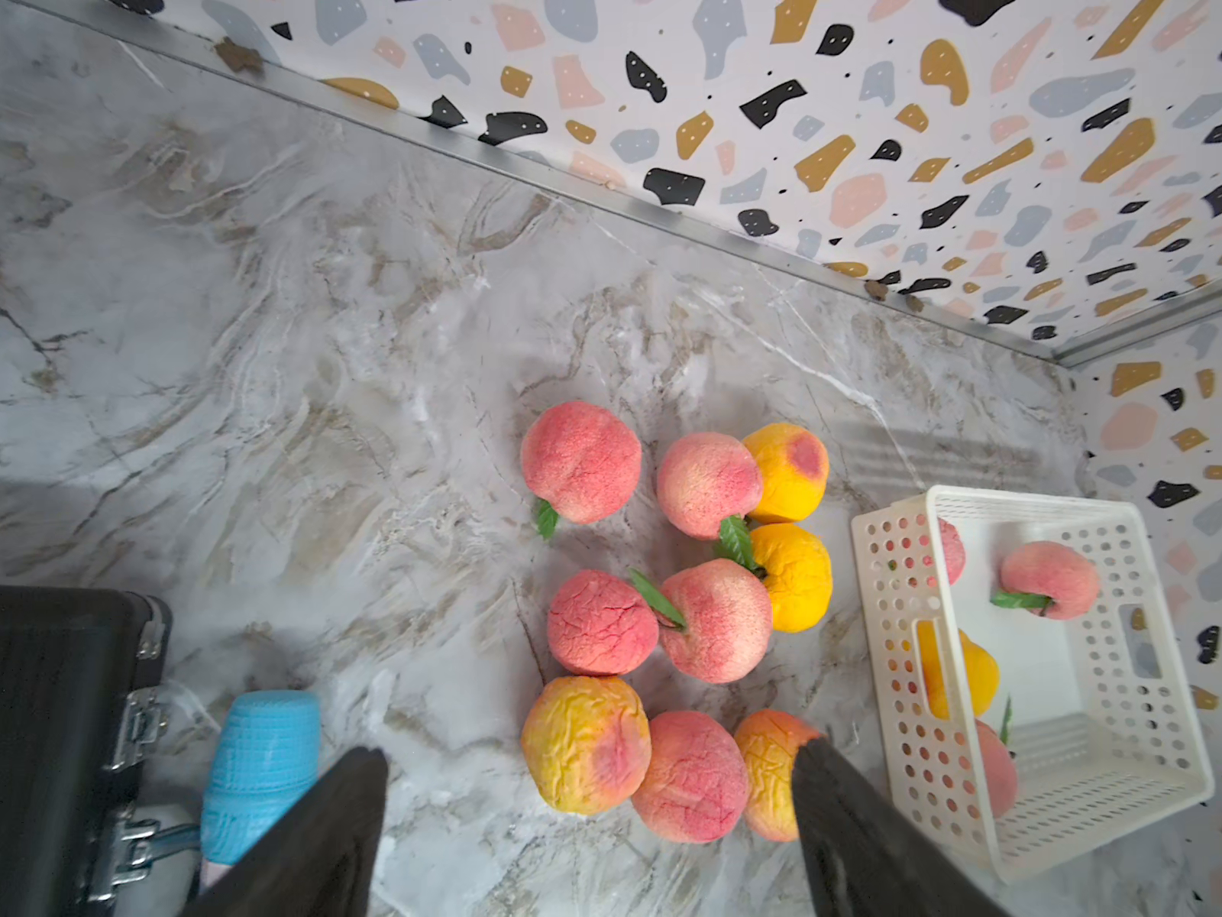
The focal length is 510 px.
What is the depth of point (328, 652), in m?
0.281
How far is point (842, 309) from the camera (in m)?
0.530
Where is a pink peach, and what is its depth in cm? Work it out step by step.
Location: (708, 485)
Edges: (665, 514), (747, 450)
Apparent size = √((747 - 665)² + (514 - 450)²) = 104 px
Actual size ≈ 6.7 cm
Depth = focal length × actual size / apparent size = 510 × 6.7 / 104 = 32.9 cm
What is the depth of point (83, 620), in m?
0.195
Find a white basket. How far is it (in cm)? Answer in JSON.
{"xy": [1105, 724], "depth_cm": 52.9}
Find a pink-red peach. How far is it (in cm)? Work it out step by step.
Location: (580, 447)
Edges: (536, 421), (627, 500)
Apparent size = √((627 - 536)² + (500 - 421)²) = 121 px
Actual size ≈ 7.1 cm
Depth = focal length × actual size / apparent size = 510 × 7.1 / 121 = 29.9 cm
